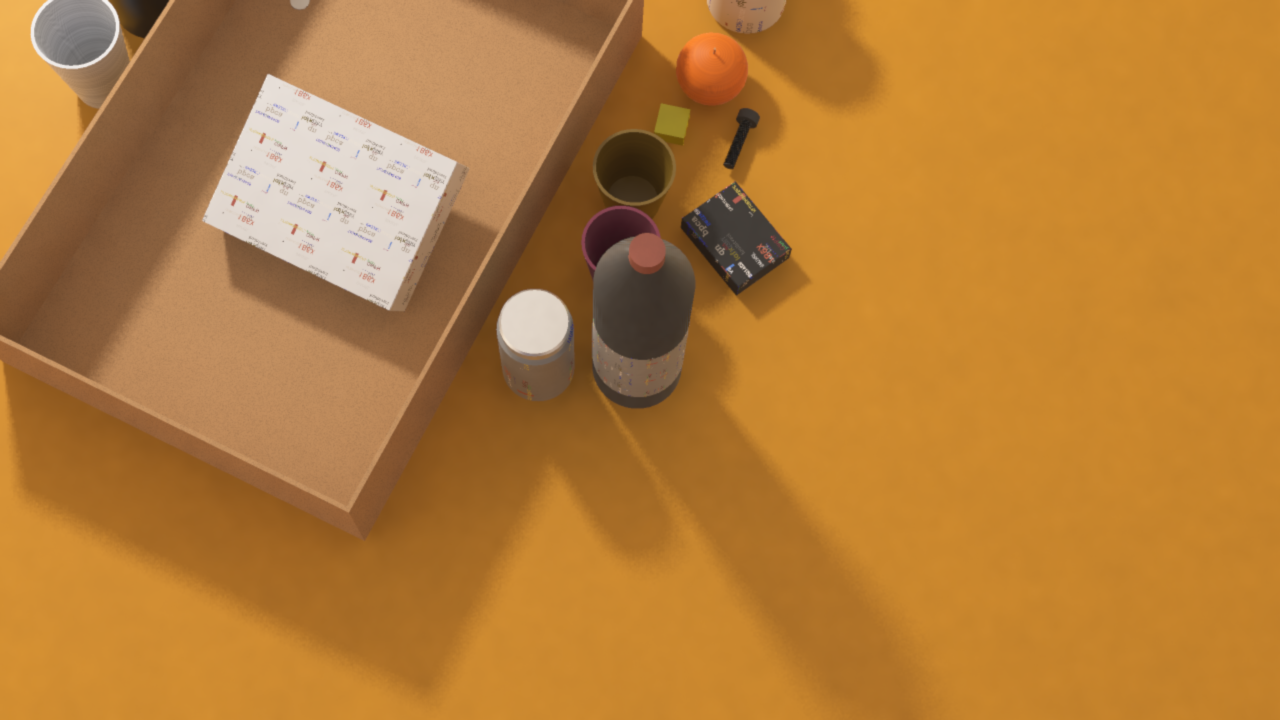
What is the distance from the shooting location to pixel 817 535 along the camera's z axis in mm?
1708

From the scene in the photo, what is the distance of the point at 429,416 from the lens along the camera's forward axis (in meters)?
1.717

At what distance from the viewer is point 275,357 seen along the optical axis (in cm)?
174.4

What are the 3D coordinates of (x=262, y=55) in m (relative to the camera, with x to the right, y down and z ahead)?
(-0.390, -0.315, 1.843)

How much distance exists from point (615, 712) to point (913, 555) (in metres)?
0.321

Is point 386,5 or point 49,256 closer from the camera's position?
point 49,256

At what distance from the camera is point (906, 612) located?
1.687 metres

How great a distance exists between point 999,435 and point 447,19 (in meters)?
0.709

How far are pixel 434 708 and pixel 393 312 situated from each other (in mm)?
390

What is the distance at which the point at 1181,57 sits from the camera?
6.158 ft

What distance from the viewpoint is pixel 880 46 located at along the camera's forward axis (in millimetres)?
1871

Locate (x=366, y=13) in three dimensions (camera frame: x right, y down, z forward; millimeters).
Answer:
(-285, -361, 1862)

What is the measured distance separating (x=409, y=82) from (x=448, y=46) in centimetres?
5.7

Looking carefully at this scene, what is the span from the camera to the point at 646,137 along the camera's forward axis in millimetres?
1747

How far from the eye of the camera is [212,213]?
1729 mm

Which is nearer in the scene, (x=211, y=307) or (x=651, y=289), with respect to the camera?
(x=651, y=289)

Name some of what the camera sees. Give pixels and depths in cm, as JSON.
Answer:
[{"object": "box", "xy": [335, 194], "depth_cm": 171.3}]

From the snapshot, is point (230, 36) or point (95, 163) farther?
point (230, 36)
